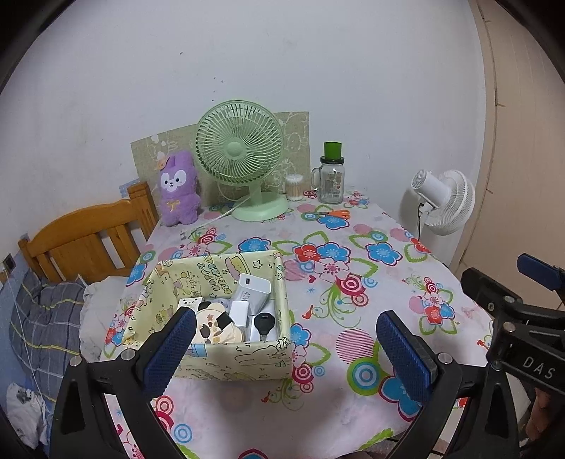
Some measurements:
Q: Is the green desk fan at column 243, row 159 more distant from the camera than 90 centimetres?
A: No.
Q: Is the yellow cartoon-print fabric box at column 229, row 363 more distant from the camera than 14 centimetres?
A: Yes.
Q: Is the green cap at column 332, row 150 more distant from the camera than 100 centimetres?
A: No.
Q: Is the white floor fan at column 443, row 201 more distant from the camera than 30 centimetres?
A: Yes.
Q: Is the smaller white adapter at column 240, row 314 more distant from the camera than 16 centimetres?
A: Yes.
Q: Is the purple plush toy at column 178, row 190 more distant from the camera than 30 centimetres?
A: Yes.
